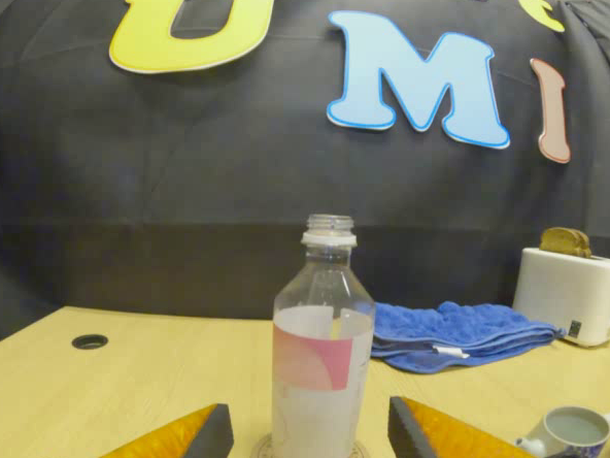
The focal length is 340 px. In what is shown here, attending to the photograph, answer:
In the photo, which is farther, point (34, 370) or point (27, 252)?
point (27, 252)

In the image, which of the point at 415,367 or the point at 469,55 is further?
the point at 469,55

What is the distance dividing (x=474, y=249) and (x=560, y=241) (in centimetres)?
18.4

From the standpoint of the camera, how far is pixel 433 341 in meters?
0.40

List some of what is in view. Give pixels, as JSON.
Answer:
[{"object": "small white ceramic teapot", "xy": [573, 429]}]

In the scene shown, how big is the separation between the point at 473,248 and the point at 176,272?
0.53 m

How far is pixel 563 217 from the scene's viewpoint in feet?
1.95

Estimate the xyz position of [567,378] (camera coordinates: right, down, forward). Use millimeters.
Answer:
(370, 220, 302)

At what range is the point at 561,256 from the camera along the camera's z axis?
473mm

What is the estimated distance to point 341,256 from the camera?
0.585 feet

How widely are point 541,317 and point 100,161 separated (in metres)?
0.86

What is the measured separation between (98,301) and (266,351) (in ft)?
1.11

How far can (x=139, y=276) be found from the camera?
1.659 ft

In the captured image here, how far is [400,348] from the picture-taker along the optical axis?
40.1 centimetres

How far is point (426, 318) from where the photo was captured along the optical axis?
49.5 cm

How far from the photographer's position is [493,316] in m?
0.51

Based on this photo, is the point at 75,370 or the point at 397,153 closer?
the point at 75,370

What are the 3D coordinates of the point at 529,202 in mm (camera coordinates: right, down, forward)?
(468, -77, 576)
